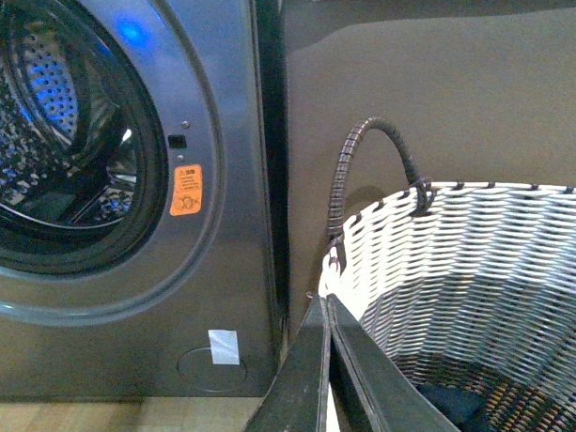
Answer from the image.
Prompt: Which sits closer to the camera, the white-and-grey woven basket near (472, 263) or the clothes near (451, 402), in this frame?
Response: It looks like the white-and-grey woven basket is nearer.

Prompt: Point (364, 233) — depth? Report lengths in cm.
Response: Maybe 32.5 centimetres.

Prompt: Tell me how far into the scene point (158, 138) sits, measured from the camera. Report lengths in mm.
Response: 399 millimetres, roughly.

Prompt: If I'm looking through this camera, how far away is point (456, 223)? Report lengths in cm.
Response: About 39.4 centimetres from the camera.

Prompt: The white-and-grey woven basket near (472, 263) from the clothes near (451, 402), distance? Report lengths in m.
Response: approx 0.224 metres

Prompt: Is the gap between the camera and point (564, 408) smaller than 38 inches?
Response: yes

